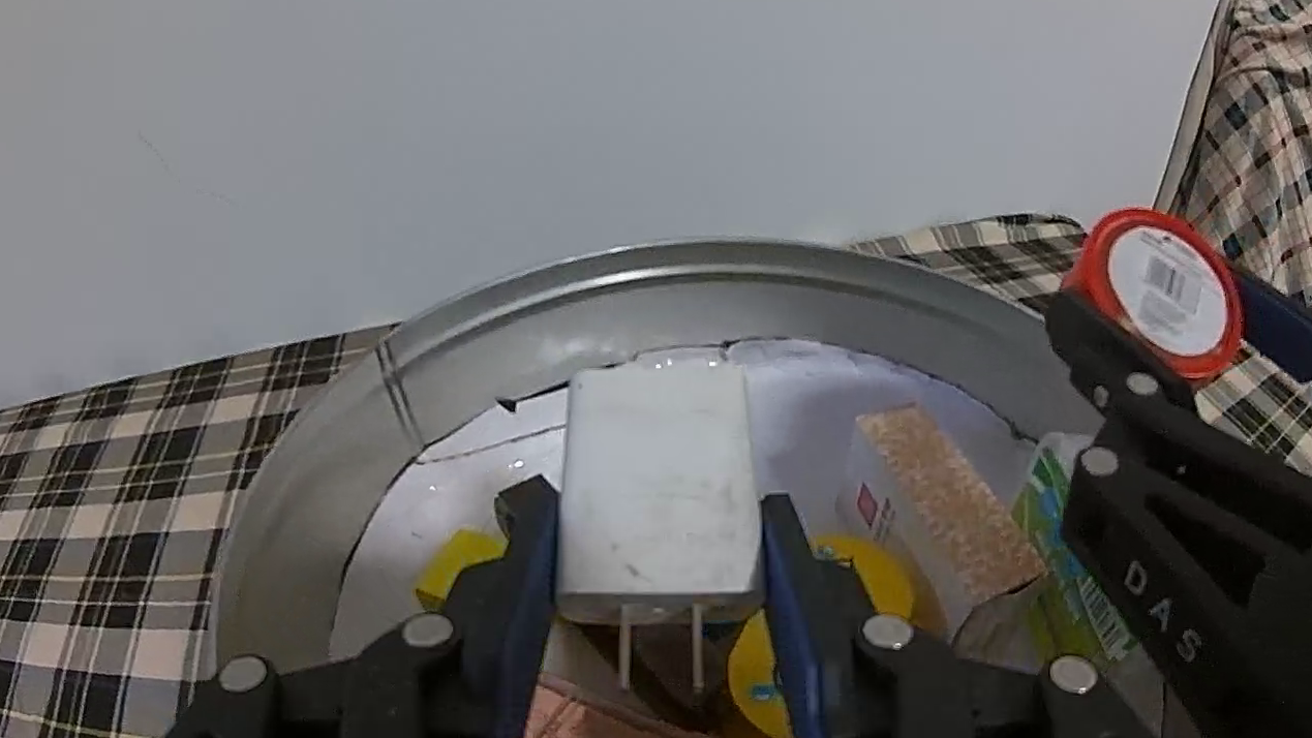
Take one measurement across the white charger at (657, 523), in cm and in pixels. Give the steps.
True size ≈ 3.5 cm
Opposite edges: (559, 523), (760, 523)
Size in pixels = 760 − 559 = 201 px
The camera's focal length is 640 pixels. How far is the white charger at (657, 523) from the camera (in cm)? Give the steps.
Distance = focal length × true size ÷ size in pixels = 640 × 3.5 ÷ 201 = 11.1 cm
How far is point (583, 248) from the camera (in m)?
0.33
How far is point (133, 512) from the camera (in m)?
0.20
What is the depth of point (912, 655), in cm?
7.1
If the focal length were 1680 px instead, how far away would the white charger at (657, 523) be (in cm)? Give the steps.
Distance = focal length × true size ÷ size in pixels = 1680 × 3.5 ÷ 201 = 29.3 cm
